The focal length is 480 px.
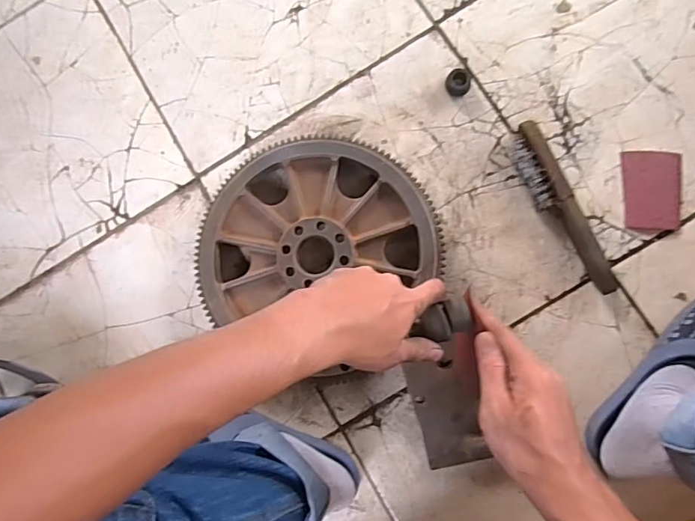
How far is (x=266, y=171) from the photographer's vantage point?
24.91 inches

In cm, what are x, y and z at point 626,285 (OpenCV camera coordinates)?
(35.3, 3.2, 62.7)

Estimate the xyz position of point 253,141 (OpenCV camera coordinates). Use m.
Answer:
(-0.136, -0.172, 0.681)

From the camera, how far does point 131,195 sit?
0.687 m

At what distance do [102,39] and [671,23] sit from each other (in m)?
0.804

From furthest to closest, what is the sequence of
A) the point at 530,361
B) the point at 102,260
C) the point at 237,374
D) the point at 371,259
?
the point at 102,260
the point at 371,259
the point at 530,361
the point at 237,374

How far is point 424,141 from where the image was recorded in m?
0.663

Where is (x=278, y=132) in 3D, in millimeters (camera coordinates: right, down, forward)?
(-100, -183, 678)

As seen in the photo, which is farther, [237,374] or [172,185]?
[172,185]

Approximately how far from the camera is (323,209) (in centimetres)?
62.3

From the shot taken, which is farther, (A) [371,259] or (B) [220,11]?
(B) [220,11]

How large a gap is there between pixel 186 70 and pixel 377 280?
1.748 feet

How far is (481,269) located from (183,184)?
1.424ft

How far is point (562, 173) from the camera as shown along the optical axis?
2.095ft

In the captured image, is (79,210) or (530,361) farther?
(79,210)

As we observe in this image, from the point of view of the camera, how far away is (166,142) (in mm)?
692

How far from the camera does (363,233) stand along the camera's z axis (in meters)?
0.612

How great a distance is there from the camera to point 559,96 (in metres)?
0.655

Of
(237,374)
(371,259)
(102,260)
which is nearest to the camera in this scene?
(237,374)

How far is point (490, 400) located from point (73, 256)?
61.6 cm

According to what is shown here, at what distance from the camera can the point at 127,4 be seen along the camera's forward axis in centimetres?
71.8

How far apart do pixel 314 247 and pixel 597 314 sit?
0.374 metres

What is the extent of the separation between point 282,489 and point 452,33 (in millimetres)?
613
